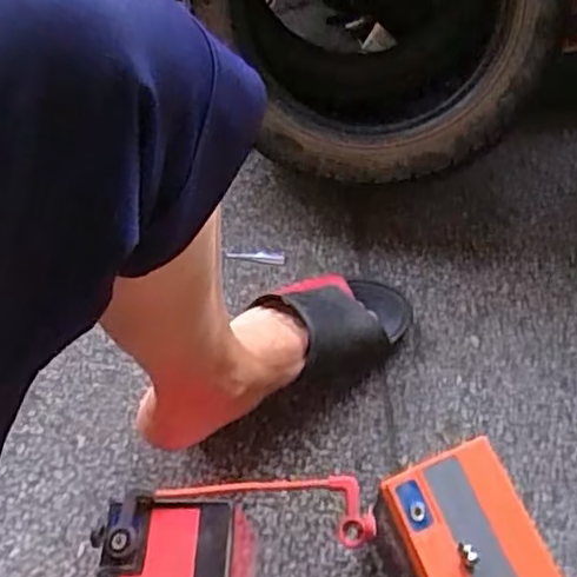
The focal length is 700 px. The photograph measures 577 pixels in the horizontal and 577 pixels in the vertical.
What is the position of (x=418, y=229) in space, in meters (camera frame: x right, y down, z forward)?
(0.138, -0.063, 0.730)

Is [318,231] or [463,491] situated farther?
[318,231]

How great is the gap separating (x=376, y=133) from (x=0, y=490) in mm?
464

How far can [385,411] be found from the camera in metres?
0.659

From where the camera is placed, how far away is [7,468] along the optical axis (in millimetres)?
657

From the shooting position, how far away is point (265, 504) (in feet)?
2.048

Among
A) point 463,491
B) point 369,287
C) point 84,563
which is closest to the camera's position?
point 463,491

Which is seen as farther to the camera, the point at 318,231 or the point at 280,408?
the point at 318,231

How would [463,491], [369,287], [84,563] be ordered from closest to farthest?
[463,491] < [84,563] < [369,287]

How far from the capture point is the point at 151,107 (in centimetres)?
25.7

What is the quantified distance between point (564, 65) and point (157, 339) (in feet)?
1.991

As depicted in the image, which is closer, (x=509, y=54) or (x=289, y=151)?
(x=509, y=54)

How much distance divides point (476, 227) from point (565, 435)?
8.58 inches

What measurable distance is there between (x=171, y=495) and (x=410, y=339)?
0.293m

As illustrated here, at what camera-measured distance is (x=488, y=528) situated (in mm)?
447

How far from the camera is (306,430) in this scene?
656 mm

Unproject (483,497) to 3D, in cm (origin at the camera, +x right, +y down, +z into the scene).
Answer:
(12.3, 12.8, 45.6)

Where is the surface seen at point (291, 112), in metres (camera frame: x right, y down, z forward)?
(0.003, -0.183, 0.712)

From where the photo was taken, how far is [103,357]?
0.690 metres

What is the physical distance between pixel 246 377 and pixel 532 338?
29.6cm

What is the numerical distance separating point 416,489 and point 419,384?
0.211 meters

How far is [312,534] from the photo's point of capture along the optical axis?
2.021 feet

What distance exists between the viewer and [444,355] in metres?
0.673
